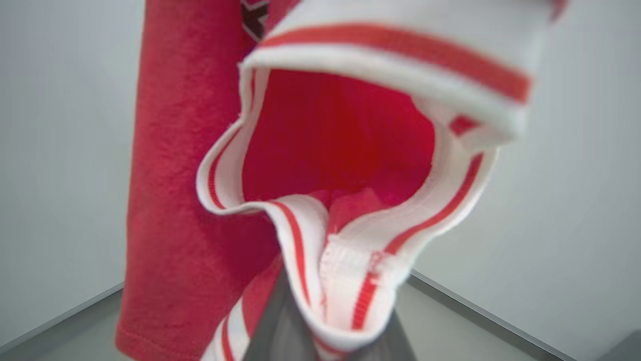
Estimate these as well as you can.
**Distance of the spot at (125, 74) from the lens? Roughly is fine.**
0.46 m

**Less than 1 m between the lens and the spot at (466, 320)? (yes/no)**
yes

